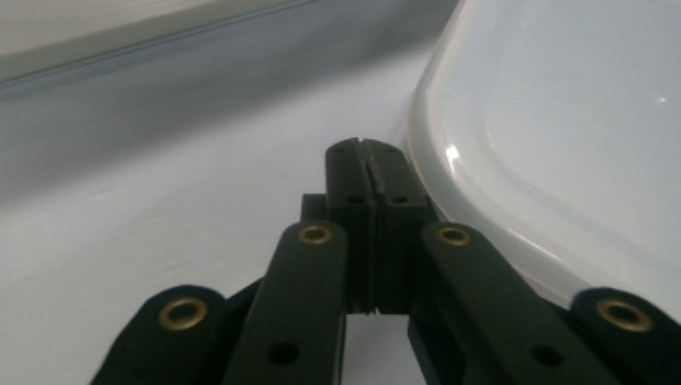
(1) What's the difference between how far the spot at pixel (358, 36) is and how far the spot at pixel (36, 324) is from the camera (cm)?
Solution: About 7.6 centimeters.
(2) How far off is the white container at pixel (588, 119) from whoever took this picture (cm)?
Solution: About 18.9 centimeters.
(3) For this image, determine the depth of the spot at pixel (652, 155). (in cm)
Solution: About 19.0 centimeters.
(4) Depth order question: does the spot at pixel (66, 146) come after the spot at pixel (244, 86) going away from the camera? Return a boolean.
Solution: False
(5) How far is the spot at pixel (317, 80) from where the picture was taken (cm)?
Solution: About 16.5 centimeters.
(6) Give me the depth of the spot at pixel (510, 384). (in cm)
Solution: About 4.9 centimeters.
